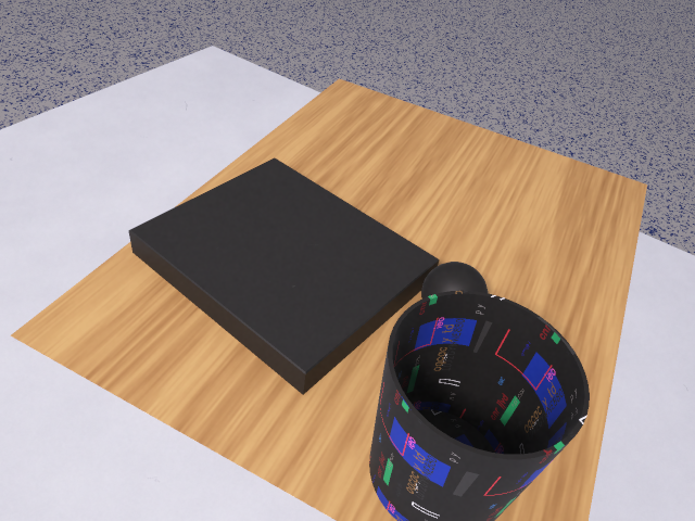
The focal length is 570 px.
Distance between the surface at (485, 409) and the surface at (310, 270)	13.9 cm
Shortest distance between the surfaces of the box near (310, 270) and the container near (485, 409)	4.4 cm
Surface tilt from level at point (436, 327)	87 degrees
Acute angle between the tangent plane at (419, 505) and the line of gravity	4 degrees
